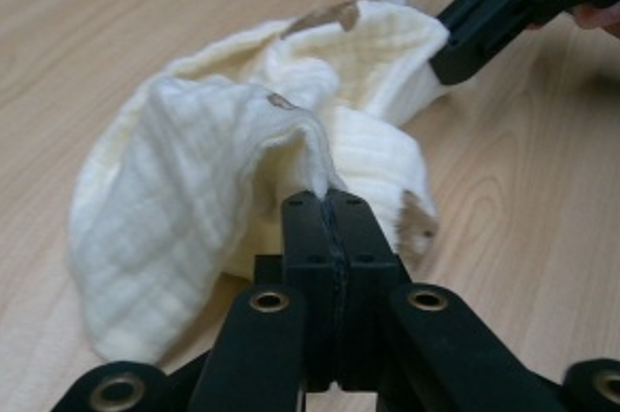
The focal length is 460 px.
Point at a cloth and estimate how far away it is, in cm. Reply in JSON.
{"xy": [262, 122], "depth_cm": 13.6}
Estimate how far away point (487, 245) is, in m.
0.206
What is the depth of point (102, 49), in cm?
24.1
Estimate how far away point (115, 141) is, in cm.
19.3
